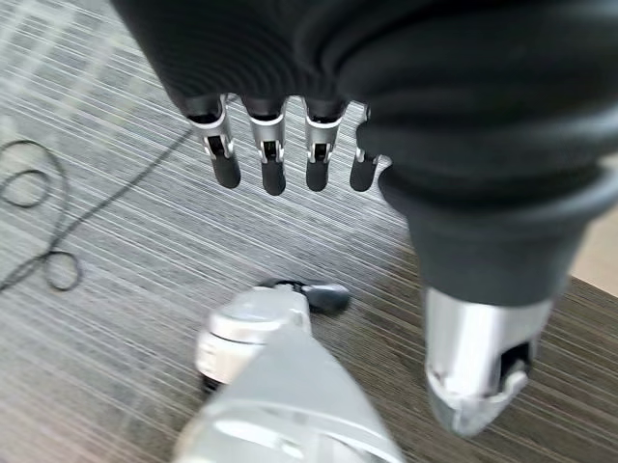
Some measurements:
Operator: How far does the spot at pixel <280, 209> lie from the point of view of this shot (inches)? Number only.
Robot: 26.1
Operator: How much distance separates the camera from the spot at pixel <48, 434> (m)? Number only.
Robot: 0.616
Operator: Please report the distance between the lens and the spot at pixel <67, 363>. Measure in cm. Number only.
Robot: 63.6
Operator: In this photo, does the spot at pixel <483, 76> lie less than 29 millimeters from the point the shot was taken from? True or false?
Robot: False
